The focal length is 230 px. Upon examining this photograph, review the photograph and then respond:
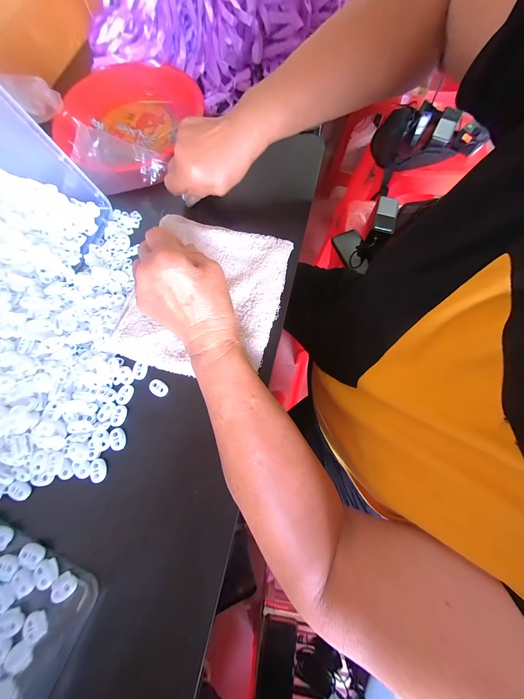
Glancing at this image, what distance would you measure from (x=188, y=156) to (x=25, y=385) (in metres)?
0.311

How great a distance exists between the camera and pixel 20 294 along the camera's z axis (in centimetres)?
26.7

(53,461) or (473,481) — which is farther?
(53,461)

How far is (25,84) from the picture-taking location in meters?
0.317

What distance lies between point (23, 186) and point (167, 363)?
30.3 cm

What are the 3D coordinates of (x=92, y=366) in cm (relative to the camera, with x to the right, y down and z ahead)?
(-19.6, 2.0, 26.3)

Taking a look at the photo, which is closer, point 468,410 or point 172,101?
point 468,410

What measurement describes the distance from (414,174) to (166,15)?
0.709 metres

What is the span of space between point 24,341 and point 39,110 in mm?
357

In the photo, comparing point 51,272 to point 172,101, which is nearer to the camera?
point 51,272

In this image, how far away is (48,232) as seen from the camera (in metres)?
0.294

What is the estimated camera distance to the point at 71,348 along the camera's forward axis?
0.884 feet

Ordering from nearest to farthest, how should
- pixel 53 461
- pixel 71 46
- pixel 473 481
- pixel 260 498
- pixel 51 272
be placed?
1. pixel 473 481
2. pixel 260 498
3. pixel 53 461
4. pixel 51 272
5. pixel 71 46

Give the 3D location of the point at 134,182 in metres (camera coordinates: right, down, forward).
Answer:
(-0.185, -0.242, 0.330)

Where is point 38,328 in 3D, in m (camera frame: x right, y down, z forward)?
(-0.253, -0.024, 0.258)

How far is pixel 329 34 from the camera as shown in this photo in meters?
0.223

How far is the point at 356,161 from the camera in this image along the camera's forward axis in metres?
1.216

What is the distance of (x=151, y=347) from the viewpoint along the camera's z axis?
263mm

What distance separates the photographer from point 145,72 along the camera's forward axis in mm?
380

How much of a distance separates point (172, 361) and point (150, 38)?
0.538 metres

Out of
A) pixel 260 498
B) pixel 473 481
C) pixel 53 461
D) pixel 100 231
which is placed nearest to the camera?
pixel 473 481

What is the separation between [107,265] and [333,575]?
1.343 ft

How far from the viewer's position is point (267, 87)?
0.238 metres
